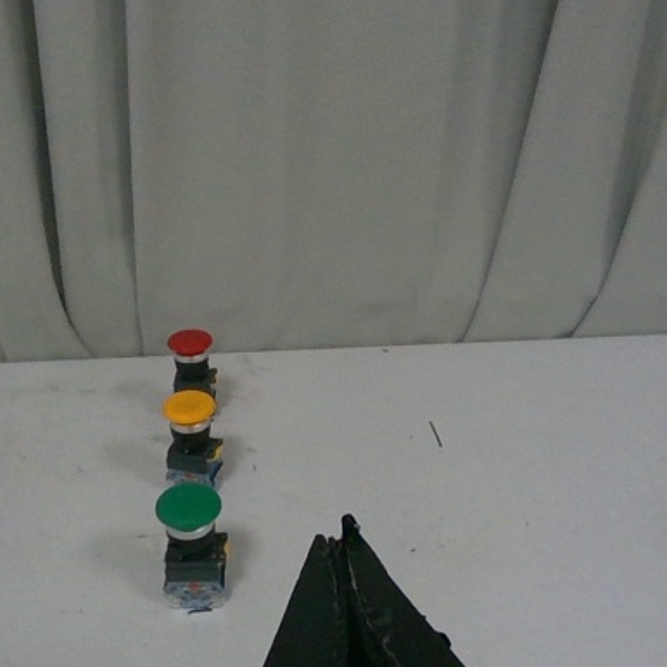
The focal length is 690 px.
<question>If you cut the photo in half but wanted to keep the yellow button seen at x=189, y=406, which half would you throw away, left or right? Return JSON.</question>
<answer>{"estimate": "right"}</answer>
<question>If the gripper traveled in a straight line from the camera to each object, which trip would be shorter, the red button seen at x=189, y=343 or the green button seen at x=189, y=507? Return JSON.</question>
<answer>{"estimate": "the green button"}</answer>
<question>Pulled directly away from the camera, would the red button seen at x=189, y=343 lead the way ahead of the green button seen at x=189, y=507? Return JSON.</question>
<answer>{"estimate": "yes"}</answer>
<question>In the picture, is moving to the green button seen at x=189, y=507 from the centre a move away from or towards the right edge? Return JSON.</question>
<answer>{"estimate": "away from"}</answer>
